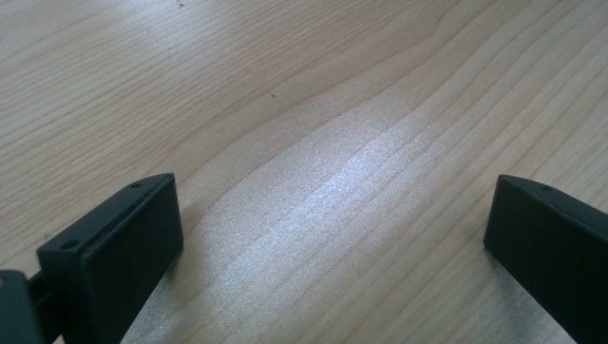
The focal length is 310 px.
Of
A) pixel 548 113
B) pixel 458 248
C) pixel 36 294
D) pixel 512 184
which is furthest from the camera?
pixel 548 113

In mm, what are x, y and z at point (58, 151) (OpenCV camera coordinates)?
(-88, -7, 111)

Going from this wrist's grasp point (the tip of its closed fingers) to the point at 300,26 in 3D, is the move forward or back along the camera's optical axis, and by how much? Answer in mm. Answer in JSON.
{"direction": "forward", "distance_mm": 27}

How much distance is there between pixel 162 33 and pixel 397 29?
0.10 metres

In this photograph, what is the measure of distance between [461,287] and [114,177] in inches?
4.63

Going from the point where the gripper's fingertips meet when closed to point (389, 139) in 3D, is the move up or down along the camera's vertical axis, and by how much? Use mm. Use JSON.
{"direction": "up", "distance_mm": 18}

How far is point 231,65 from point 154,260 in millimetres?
87

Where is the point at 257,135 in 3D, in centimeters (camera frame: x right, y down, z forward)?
(-1.7, -1.3, 11.5)

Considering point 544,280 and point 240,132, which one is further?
point 240,132

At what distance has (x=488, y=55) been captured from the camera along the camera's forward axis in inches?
5.14

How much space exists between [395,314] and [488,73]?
0.10 meters

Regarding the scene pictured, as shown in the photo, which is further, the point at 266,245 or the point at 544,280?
the point at 266,245

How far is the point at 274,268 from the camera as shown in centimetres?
9.4

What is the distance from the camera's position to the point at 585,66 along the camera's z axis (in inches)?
5.01

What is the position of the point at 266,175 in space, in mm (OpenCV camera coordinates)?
(-13, 1, 108)

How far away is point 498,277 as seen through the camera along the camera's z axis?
0.301 ft

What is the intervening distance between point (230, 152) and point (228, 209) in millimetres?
22

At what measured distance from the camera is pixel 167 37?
0.446 ft

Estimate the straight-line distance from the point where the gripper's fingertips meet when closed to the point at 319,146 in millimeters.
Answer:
16

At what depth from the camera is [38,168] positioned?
108 mm

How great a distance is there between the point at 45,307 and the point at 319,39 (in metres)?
0.13

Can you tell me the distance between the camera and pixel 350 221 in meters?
0.10

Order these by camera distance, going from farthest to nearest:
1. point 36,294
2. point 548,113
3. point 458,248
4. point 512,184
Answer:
1. point 548,113
2. point 458,248
3. point 512,184
4. point 36,294

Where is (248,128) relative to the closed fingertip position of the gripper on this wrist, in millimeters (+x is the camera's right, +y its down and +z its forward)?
(-31, -23, 4)

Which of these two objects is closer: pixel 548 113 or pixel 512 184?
pixel 512 184

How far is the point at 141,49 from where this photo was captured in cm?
13.3

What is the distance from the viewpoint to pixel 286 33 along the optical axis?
0.451ft
